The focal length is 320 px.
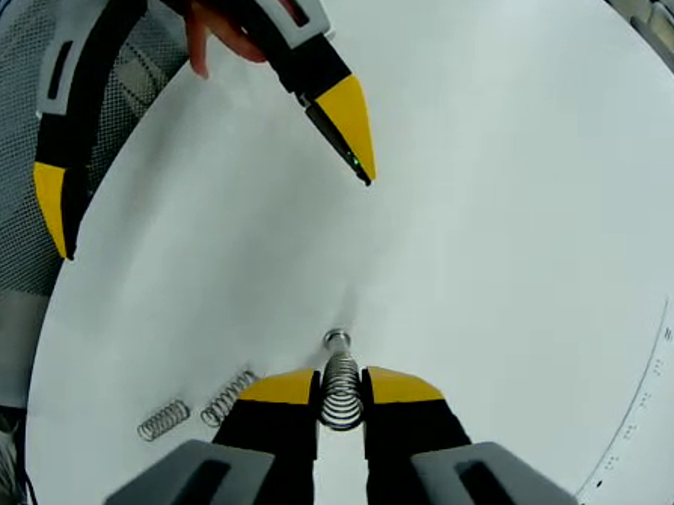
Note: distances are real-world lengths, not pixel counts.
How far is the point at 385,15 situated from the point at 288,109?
0.447 ft

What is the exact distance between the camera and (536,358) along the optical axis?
0.700ft

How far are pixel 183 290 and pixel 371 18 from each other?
27.8 centimetres

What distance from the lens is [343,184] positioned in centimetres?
21.8

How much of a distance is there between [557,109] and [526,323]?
0.672ft

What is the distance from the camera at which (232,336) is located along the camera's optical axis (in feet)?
0.68

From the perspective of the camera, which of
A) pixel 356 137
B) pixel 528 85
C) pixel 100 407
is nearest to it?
pixel 356 137

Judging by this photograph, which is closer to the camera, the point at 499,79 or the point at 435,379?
the point at 435,379

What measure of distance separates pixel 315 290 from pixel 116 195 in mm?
178

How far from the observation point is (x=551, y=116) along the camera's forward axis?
0.23m

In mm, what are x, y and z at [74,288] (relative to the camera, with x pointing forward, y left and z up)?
(203, 224, -38)

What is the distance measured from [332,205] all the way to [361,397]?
0.14 m

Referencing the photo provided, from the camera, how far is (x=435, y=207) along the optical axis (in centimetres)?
21.9

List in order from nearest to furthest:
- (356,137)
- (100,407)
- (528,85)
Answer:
(356,137), (100,407), (528,85)

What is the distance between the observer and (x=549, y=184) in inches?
8.84

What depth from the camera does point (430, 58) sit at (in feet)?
0.75

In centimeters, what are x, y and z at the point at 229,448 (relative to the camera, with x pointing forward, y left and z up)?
(5.9, 2.4, -4.4)

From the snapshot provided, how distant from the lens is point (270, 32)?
106 millimetres

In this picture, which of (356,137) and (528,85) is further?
(528,85)

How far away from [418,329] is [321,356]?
2.70 inches

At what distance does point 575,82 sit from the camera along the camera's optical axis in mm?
236

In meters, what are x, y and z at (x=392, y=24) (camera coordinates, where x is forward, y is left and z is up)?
(0.230, -0.050, 0.204)

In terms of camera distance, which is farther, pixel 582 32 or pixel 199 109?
pixel 582 32
